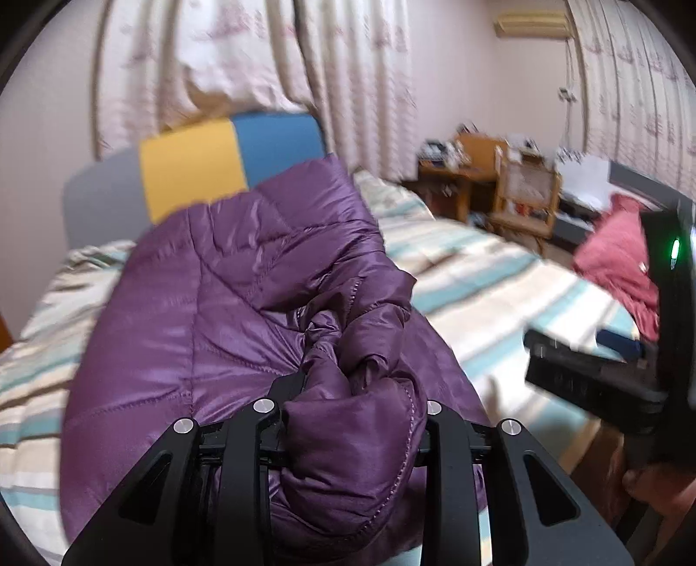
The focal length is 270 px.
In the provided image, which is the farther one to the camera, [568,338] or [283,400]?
[568,338]

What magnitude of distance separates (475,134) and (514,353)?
2062 mm

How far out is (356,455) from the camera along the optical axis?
0.208 feet

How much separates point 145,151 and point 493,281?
113.1cm

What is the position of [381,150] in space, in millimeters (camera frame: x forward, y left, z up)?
(1327, -178, 783)

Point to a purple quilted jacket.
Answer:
(209, 305)

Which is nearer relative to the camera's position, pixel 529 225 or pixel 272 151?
pixel 272 151

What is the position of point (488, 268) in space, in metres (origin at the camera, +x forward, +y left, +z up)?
(0.408, -0.235, 0.040)

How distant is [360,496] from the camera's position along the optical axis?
0.06 metres

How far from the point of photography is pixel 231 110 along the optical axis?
85.0 cm

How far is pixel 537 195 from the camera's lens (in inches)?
52.79

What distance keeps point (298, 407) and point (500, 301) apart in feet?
1.13

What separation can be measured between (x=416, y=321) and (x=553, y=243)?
7.688 ft

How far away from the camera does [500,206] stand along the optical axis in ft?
5.01

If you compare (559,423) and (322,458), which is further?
(559,423)

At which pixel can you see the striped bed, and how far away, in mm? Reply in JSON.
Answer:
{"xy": [500, 279], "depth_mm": 382}

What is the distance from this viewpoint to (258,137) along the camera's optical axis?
90.2 cm

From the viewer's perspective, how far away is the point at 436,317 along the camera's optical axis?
0.32 metres

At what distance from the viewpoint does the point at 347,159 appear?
3.941 ft
